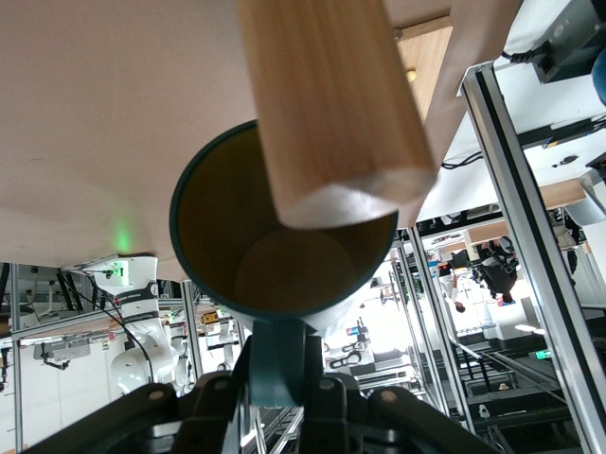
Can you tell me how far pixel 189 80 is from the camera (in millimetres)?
446

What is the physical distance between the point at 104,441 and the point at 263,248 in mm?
133

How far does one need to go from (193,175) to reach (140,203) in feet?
2.342

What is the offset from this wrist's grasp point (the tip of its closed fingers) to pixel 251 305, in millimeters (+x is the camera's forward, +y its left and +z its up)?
(37, 20, 21)

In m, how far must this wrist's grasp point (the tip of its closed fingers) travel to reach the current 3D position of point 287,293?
0.051

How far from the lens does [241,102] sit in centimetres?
51.2

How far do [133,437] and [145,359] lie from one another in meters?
1.118

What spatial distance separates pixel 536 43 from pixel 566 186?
1.285 meters

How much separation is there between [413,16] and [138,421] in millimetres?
474

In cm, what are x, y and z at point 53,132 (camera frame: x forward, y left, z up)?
(48.4, 33.6, 13.1)

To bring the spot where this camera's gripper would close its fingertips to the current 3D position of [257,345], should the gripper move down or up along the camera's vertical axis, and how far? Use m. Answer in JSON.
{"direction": "up", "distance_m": 0.023}

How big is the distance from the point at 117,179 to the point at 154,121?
0.199 meters

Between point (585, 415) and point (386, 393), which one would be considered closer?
point (386, 393)

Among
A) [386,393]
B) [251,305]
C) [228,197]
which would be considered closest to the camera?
[386,393]

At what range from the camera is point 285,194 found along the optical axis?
12.1 centimetres

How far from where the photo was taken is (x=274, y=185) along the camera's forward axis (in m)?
0.125

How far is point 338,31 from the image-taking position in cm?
11.6

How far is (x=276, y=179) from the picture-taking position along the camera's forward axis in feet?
0.402

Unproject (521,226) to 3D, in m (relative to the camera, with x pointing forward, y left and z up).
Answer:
(0.506, -0.299, 0.006)

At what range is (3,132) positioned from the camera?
0.462 meters

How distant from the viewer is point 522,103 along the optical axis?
0.727 m

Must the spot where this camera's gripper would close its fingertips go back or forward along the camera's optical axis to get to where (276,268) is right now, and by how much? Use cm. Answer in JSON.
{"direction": "forward", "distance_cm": 5.0}

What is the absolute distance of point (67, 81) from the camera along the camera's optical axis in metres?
0.403

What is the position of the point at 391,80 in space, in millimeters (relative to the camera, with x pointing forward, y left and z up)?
(114, -27, 47)

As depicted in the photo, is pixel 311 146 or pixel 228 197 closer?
pixel 311 146

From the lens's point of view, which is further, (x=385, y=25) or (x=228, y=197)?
(x=228, y=197)

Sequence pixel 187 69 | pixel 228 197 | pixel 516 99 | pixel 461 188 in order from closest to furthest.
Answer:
pixel 228 197 → pixel 187 69 → pixel 516 99 → pixel 461 188
